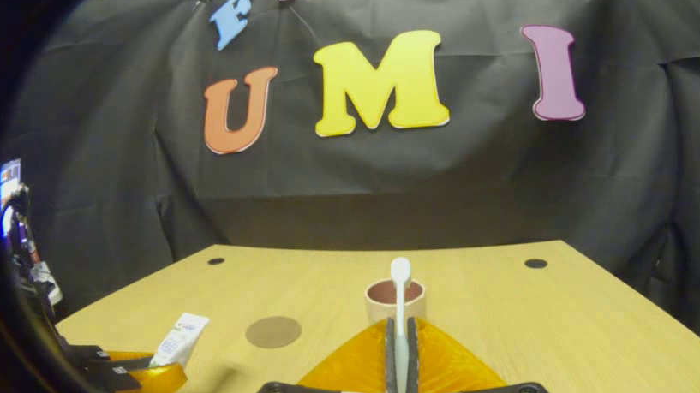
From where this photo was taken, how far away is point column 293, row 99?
That's 29.9in.
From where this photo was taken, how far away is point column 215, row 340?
That's 13.3in.
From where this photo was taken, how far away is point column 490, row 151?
That's 23.9in.
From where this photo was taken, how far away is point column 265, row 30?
That's 30.8in.
